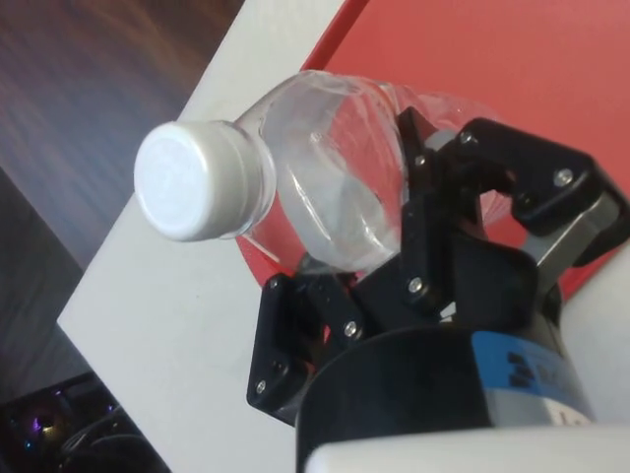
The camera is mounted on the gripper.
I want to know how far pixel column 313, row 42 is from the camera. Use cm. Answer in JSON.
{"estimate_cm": 48.3}

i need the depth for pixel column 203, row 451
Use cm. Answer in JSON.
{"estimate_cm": 58.4}

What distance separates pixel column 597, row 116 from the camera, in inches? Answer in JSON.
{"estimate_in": 15.4}

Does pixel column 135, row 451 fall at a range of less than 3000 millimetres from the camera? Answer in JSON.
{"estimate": true}

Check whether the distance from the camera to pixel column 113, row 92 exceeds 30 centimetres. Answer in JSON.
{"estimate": true}

